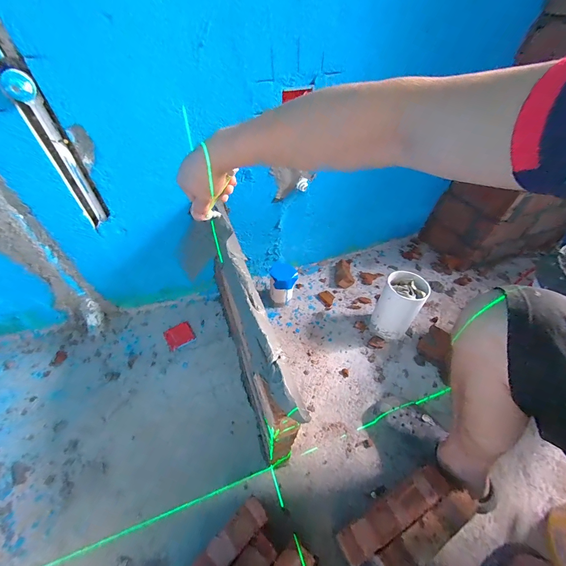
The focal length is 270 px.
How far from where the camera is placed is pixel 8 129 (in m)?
0.486

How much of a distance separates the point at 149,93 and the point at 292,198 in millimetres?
418

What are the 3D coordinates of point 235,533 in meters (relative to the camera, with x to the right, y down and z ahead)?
(-0.078, 0.408, 0.446)

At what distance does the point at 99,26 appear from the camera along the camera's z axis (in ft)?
1.419

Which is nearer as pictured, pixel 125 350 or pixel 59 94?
pixel 59 94

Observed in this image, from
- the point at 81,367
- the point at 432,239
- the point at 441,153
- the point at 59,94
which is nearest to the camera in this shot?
the point at 441,153

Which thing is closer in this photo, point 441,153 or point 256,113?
point 441,153

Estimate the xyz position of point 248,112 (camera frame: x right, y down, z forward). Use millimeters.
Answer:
(-74, -369, 594)

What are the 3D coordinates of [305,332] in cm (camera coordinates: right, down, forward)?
(7.0, 15.3, 84.2)

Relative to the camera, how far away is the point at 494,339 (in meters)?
0.326

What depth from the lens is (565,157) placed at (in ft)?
0.638

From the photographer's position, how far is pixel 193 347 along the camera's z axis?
2.572 ft

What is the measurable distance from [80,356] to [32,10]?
730mm

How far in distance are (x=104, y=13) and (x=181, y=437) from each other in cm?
80.0

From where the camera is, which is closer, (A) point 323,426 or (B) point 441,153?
(B) point 441,153

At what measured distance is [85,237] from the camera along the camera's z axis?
0.667 metres

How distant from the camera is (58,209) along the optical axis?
0.606 m

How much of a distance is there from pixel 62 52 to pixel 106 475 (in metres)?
0.782

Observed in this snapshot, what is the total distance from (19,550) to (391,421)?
30.32 inches

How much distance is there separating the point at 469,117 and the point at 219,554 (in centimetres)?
64.9

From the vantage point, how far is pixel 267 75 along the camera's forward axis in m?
0.563

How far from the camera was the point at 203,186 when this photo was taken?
1.303ft

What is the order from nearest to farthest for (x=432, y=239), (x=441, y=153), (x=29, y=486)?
(x=441, y=153) → (x=29, y=486) → (x=432, y=239)
